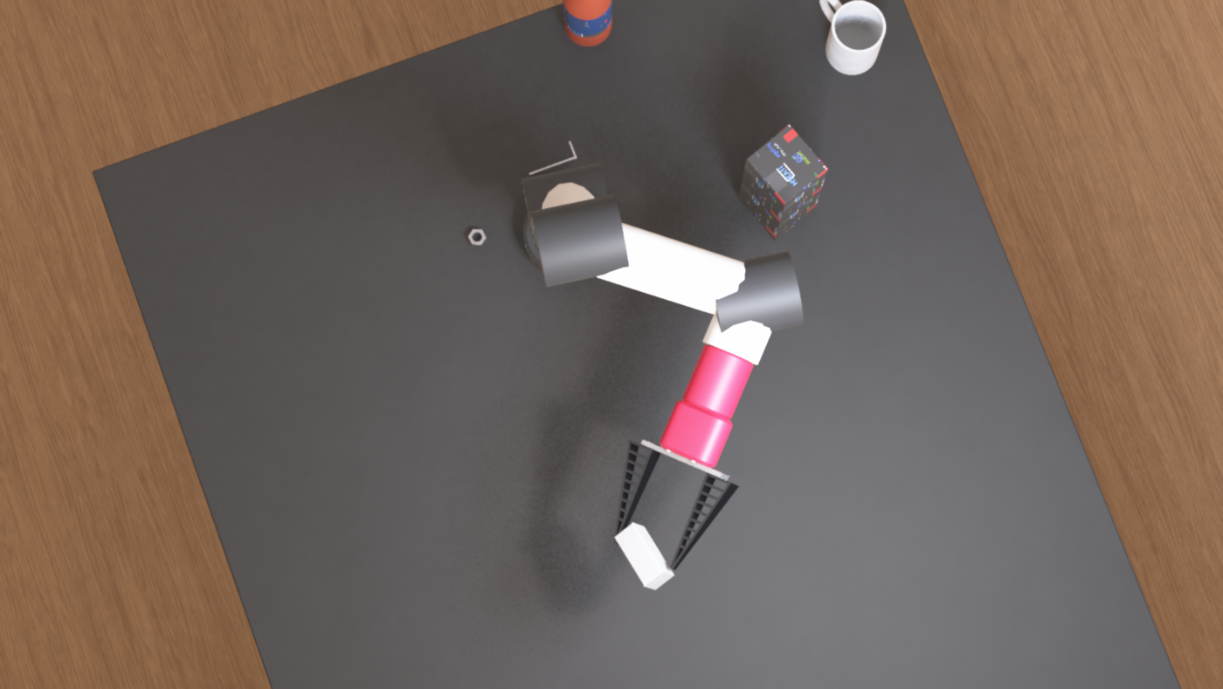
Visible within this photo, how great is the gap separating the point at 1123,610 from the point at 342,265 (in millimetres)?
1049

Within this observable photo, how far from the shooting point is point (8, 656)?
13.952 feet

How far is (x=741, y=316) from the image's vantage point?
10.038 ft

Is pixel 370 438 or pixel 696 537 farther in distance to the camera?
pixel 370 438

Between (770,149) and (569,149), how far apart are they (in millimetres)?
323

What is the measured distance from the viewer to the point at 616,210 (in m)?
3.00

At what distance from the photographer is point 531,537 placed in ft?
10.95

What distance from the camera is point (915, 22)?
442.7 centimetres

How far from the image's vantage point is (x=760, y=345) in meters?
3.08

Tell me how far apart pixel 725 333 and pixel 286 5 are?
1.61 metres

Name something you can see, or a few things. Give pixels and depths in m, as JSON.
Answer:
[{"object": "block", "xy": [644, 556], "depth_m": 3.072}, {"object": "mug", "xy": [853, 35], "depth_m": 3.442}]

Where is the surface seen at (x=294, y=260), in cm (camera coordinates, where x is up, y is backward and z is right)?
(10.5, -339.8, -39.4)

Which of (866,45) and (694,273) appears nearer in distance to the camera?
(694,273)

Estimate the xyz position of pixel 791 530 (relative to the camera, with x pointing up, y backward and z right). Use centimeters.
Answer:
(-22.7, -333.9, 21.9)

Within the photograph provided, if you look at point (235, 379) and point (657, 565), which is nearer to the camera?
point (657, 565)

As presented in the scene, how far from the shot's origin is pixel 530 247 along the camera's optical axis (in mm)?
3364

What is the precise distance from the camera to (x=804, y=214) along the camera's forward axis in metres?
3.39

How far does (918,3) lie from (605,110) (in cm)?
115.2
